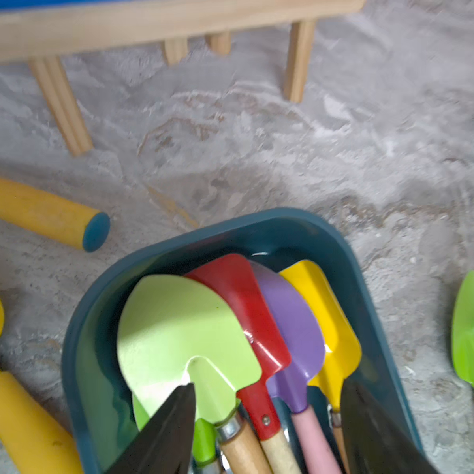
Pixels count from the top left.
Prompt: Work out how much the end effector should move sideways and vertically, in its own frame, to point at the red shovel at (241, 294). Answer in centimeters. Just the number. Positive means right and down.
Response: -2, 2

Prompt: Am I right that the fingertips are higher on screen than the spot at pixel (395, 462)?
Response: yes

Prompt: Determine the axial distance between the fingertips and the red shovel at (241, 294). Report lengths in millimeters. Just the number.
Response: 82

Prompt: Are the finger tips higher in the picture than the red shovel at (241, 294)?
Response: no

